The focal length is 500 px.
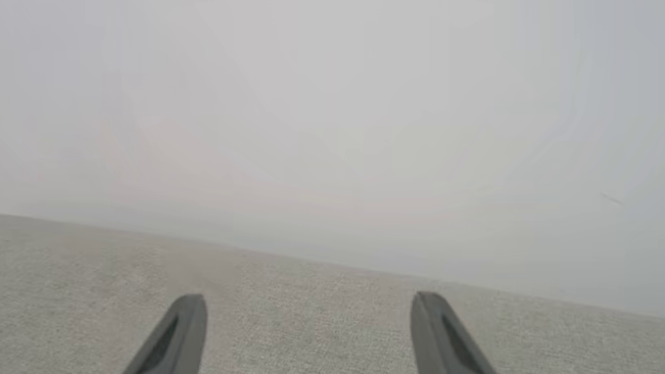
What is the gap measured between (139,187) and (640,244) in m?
0.542

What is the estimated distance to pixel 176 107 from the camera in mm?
557

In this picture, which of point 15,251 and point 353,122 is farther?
point 353,122

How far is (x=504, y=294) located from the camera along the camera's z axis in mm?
373

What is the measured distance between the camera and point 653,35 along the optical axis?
0.408 meters

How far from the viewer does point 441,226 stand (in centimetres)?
52.3

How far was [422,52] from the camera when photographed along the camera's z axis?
18.14 inches

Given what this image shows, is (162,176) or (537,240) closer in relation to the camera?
(537,240)

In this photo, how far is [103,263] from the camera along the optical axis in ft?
1.306

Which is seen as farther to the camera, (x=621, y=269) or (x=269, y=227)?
(x=269, y=227)

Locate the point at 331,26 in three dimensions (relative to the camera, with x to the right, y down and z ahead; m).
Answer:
(-0.001, -0.146, 0.473)

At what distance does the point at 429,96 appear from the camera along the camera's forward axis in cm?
47.4

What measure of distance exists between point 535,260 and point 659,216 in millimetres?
110

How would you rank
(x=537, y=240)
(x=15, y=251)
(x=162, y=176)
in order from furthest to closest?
(x=162, y=176), (x=537, y=240), (x=15, y=251)

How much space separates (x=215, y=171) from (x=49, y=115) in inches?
9.25

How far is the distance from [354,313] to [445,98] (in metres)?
0.229

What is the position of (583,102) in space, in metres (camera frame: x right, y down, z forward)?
(0.208, -0.069, 0.441)

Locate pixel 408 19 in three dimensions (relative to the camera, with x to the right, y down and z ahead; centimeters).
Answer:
(6.5, -14.3, 45.3)

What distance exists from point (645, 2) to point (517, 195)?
181mm

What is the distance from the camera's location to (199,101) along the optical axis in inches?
21.46

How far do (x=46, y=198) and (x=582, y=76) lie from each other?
0.661 m

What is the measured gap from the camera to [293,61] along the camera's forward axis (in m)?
0.497

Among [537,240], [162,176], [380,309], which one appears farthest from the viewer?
[162,176]
